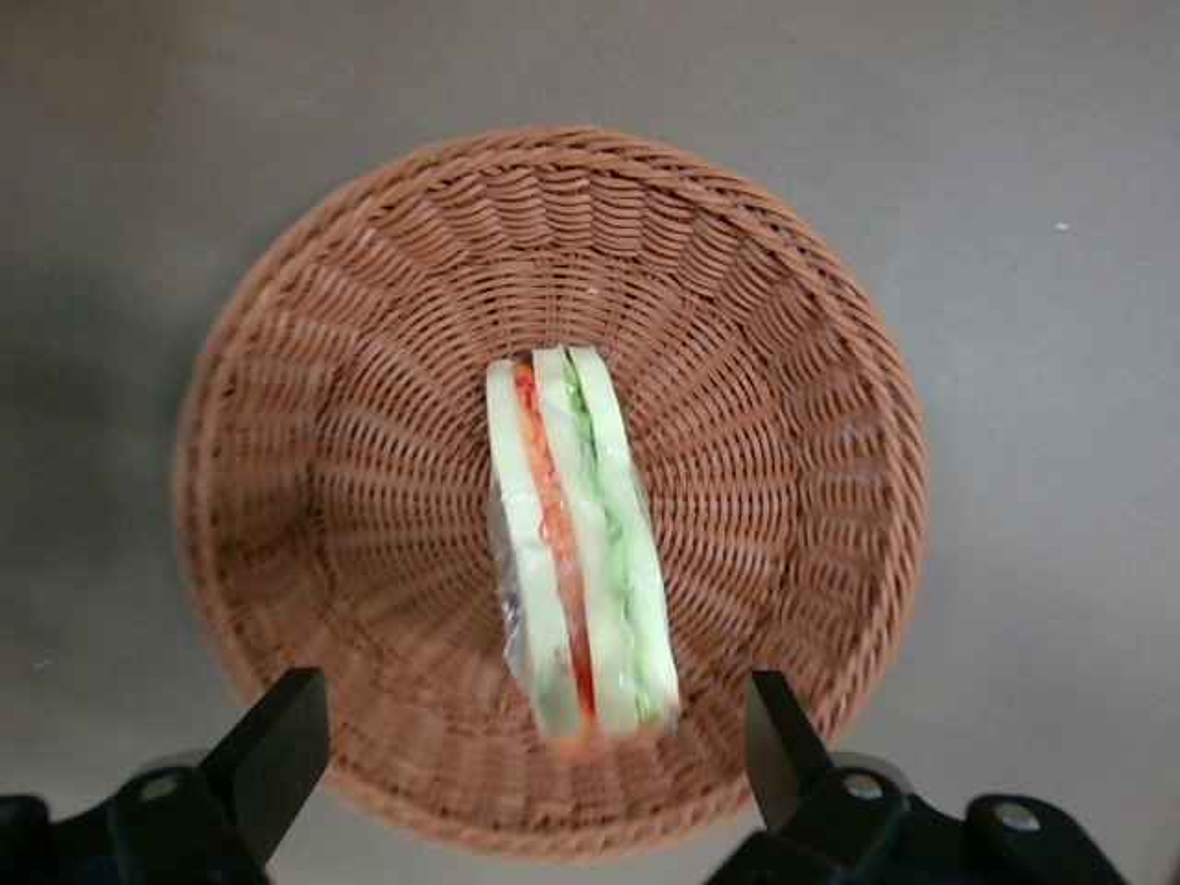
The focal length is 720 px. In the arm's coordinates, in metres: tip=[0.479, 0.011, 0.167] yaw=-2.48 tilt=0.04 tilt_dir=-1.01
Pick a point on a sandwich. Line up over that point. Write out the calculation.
Sandwich: at (596, 668)
Spot straight below the gripper: (555, 586)
Offset right in the picture: about 0.013 m
Offset up in the picture: about -0.024 m
Picture right, in the arm's axes = (cos(yaw), sin(yaw)) = (cos(-2.48), sin(-2.48)) = (-0.789, -0.614)
Picture up, in the arm's axes = (-sin(yaw), cos(yaw)) = (0.614, -0.789)
Move = offset right * picture right + offset up * picture up = 0.013 * (-0.789, -0.614) + (-0.024) * (0.614, -0.789) = (-0.025, 0.011) m
New position = tip + move = (0.479, 0.011) + (-0.025, 0.011) = (0.454, 0.022) m
Length of the move = sqrt((-0.025)^2 + 0.011^2) = 0.027 m
Already lined up (within 0.02 m)? 0.027 >= 0.02, so no
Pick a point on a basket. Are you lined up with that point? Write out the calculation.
Basket: at (334, 443)
Spot straight below the gripper: (555, 586)
Offset right in the picture: about -0.100 m
Offset up in the picture: about 0.039 m
Picture right, in the arm's axes = (cos(yaw), sin(yaw)) = (cos(-2.48), sin(-2.48)) = (-0.789, -0.614)
Picture up, in the arm's axes = (-sin(yaw), cos(yaw)) = (0.614, -0.789)
Move = offset right * picture right + offset up * picture up = -0.100 * (-0.789, -0.614) + 0.039 * (0.614, -0.789) = (0.103, 0.031) m
New position = tip + move = (0.479, 0.011) + (0.103, 0.031) = (0.582, 0.042) m
Length of the move = sqrt(0.103^2 + 0.031^2) = 0.108 m
Lined up (within 0.02 m)? 0.108 >= 0.02, so no
